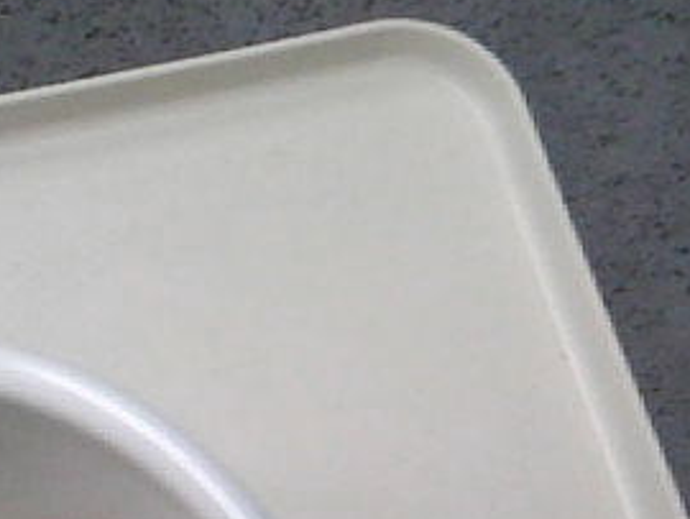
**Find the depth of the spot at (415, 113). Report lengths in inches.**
Approximately 14.4 in

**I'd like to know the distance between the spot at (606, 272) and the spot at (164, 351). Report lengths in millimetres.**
Approximately 125 mm

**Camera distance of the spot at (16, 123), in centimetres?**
Approximately 34.4 cm

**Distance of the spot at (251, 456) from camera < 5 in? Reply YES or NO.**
NO

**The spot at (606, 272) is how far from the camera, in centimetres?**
Approximately 35.3 cm

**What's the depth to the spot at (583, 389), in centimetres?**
Approximately 33.4 cm

